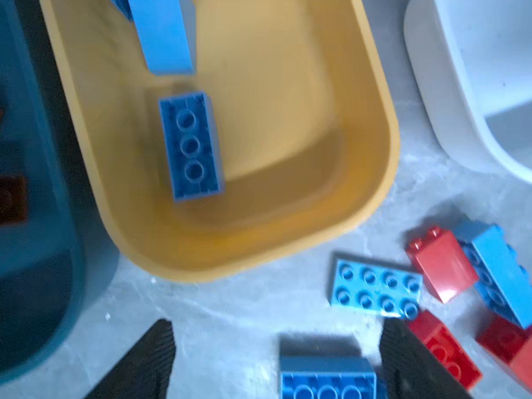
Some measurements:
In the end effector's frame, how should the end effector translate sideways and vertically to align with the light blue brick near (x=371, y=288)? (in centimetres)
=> Move 6.1cm to the right and 7.9cm down.
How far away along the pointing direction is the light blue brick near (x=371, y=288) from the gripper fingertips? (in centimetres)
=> Roughly 8.7cm.
